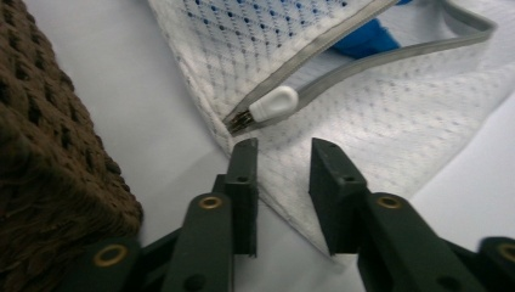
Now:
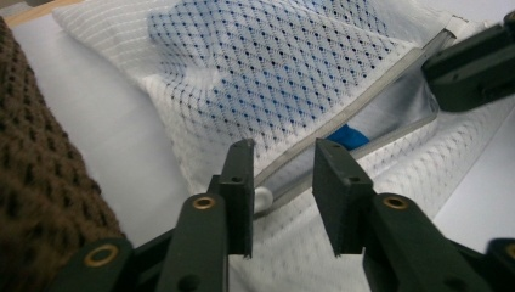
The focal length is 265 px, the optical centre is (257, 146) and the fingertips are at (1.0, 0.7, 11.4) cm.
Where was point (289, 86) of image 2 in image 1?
out of view
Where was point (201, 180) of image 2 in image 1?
[206, 79]
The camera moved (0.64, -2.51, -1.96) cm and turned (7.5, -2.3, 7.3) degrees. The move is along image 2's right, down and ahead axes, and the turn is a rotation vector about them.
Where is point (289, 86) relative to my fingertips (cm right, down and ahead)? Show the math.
In image 1: out of view, so can't triangulate
Depth by eye ~ 13.1 cm
Right of the camera = (x - centre x) * depth / focal length = (289 - 257) * 13.1 / 265 = 1.6 cm
Down from the camera = (y - centre y) * depth / focal length = (86 - 146) * 13.1 / 265 = -3.0 cm
Offset = (right, down, depth) - fingertips = (1.6, -3.0, 13.1) - (1.0, 0.7, 11.4) = (0.6, -3.7, 1.7) cm
Between the fingers? no
